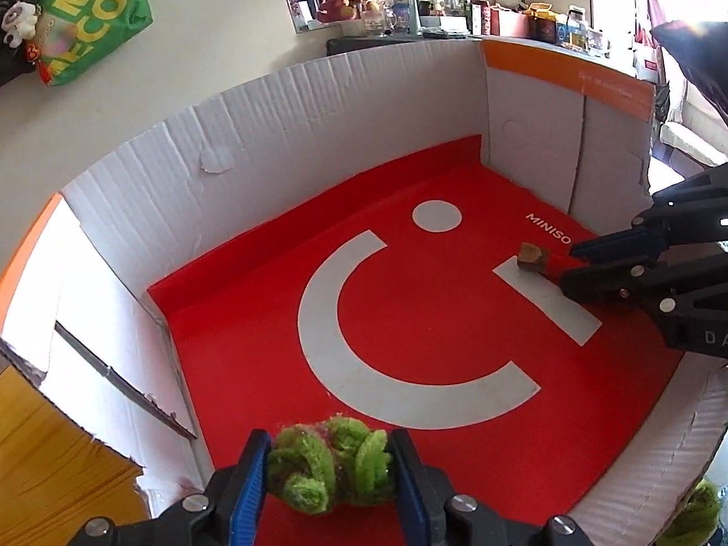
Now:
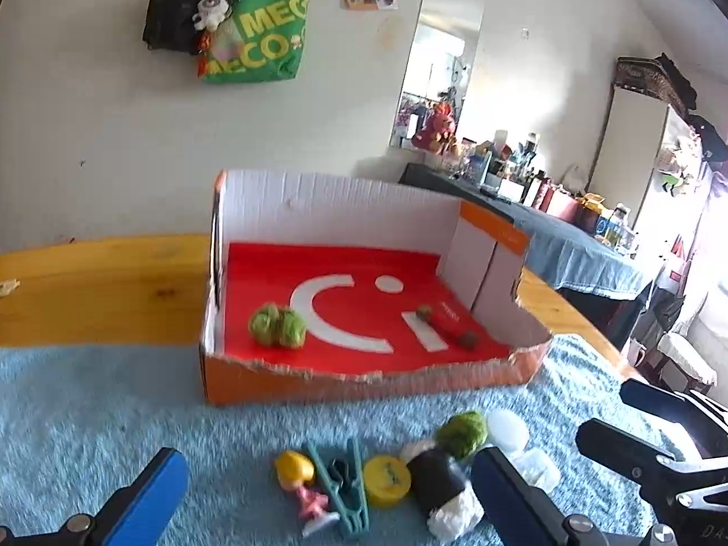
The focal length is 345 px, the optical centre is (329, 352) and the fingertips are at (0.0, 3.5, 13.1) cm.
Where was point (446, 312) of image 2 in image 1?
[548, 232]
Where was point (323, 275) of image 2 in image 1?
[329, 254]
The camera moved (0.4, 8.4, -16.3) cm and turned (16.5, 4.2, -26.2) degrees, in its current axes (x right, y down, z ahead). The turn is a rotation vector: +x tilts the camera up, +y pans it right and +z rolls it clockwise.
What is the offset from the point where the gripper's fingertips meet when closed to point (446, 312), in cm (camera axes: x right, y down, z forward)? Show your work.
Same point in image 1: (548, 232)
Lens distortion: significant, but it mostly cancels in the depth
With the camera's turn undone = (548, 232) rotated by (-16.5, -4.2, 26.2) degrees = (518, 431)
Parallax in y = 431 − 312 = 119 px
Pixels from centre = 431 − 352 = 79 px
Depth = (focal length × move down − pixels from centre × move ahead) ÷ parallax = (345 × 8.4 − 79 × (-16.3)) ÷ 119 = (2898 − (-1287.7)) ÷ 119 = 4185.7 ÷ 119 = 35.2 cm
Right of the camera ≈ 12.5 cm
Down from the camera ≈ -4.3 cm
Offset = (right, down, depth) − fingertips = (12.5, -4.3, 35.2) − (0.0, 3.5, 13.1) = (12.5, -7.8, 22.1) cm
Between the fingers? no
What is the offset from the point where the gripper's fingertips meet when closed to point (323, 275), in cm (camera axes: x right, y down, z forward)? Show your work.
Same point in image 1: (329, 254)
Lens distortion: small
With the camera's turn undone = (329, 254) rotated by (-16.5, -4.2, 26.2) degrees = (325, 357)
Parallax in y = 357 − 275 = 82 px
Pixels from centre = 357 − 352 = 5 px
Depth = (focal length × move down − pixels from centre × move ahead) ÷ parallax = (345 × 8.4 − 5 × (-16.3)) ÷ 82 = (2898 − (-81.5)) ÷ 82 = 2979.5 ÷ 82 = 36.3 cm
Right of the camera = (x − centre x) × depth ÷ focal length = (323 − 329) × 36.3 ÷ 345 = -0.6 cm
Down from the camera = (y − centre y) × depth ÷ focal length = (275 − 352) × 36.3 ÷ 345 = -8.1 cm
Offset = (right, down, depth) − fingertips = (-0.6, -8.1, 36.3) − (0.0, 3.5, 13.1) = (-0.6, -11.6, 23.2) cm
Between the fingers? no
